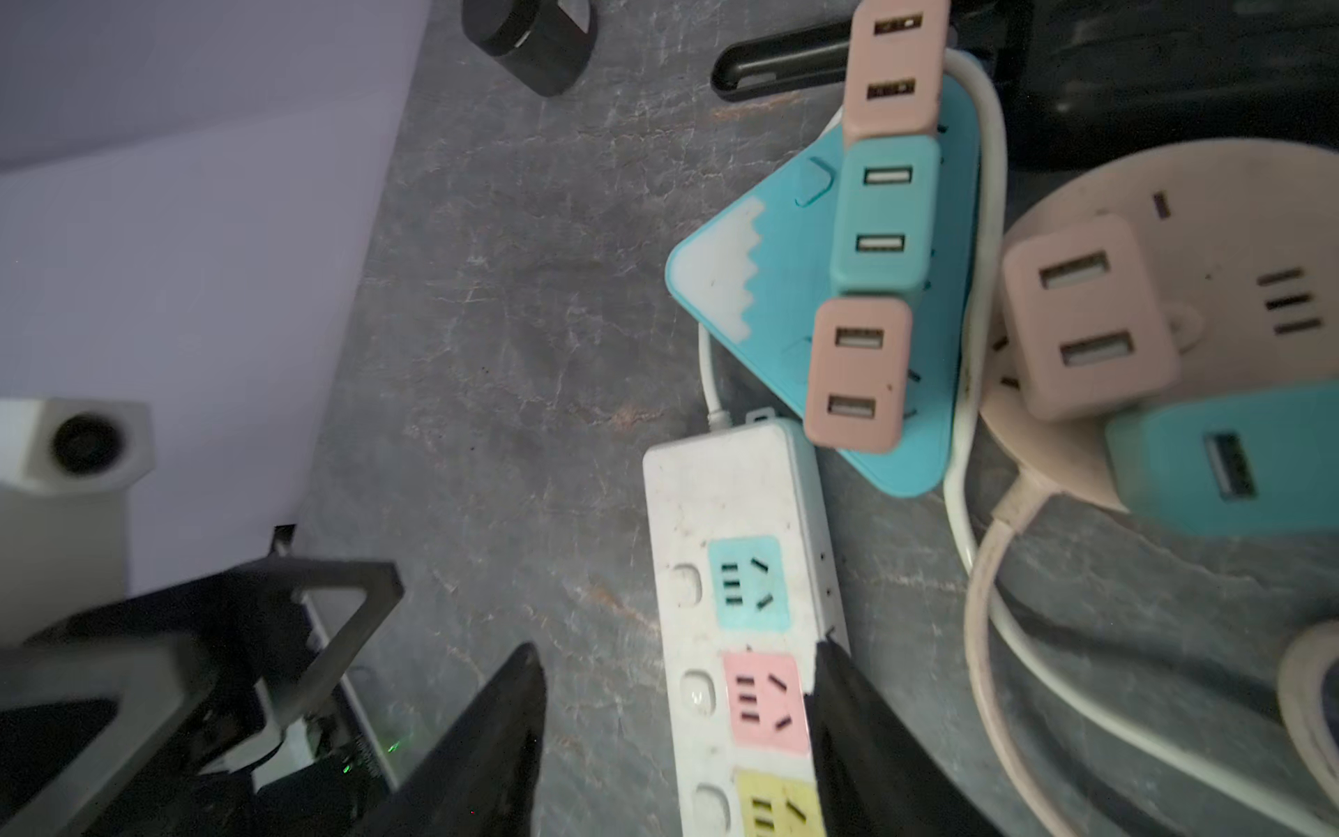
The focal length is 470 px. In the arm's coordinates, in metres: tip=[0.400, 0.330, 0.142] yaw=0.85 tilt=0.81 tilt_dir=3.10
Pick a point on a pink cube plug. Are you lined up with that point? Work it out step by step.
Pink cube plug: at (859, 374)
Spot straight below the gripper: (816, 587)
Gap right in the picture ~ 0.028 m
Gap up in the picture ~ 0.065 m
Picture right, in the arm's axes = (cos(yaw), sin(yaw)) = (cos(0.85), sin(0.85)) = (0.660, 0.751)
Picture up, in the arm's axes = (-sin(yaw), cos(yaw)) = (-0.751, 0.660)
Move = gap right * picture right + gap up * picture up = 0.028 * (0.660, 0.751) + 0.065 * (-0.751, 0.660) = (-0.030, 0.064) m
New position = tip + move = (0.400, 0.330) + (-0.030, 0.064) = (0.370, 0.394) m
Length of the move = sqrt((-0.030)**2 + 0.064**2) = 0.071 m
Lined up (within 0.02 m)? 0.071 >= 0.02, so no
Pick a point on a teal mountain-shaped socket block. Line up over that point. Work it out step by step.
Teal mountain-shaped socket block: at (789, 275)
Spot straight below the gripper: (816, 587)
Gap right in the picture ~ -0.003 m
Gap up in the picture ~ 0.112 m
Picture right, in the arm's axes = (cos(yaw), sin(yaw)) = (cos(0.85), sin(0.85)) = (0.660, 0.751)
Picture up, in the arm's axes = (-sin(yaw), cos(yaw)) = (-0.751, 0.660)
Move = gap right * picture right + gap up * picture up = -0.003 * (0.660, 0.751) + 0.112 * (-0.751, 0.660) = (-0.086, 0.072) m
New position = tip + move = (0.400, 0.330) + (-0.086, 0.072) = (0.314, 0.402) m
Length of the move = sqrt((-0.086)**2 + 0.072**2) = 0.112 m
Lined up before the move (within 0.02 m)? 0.112 >= 0.02, so no
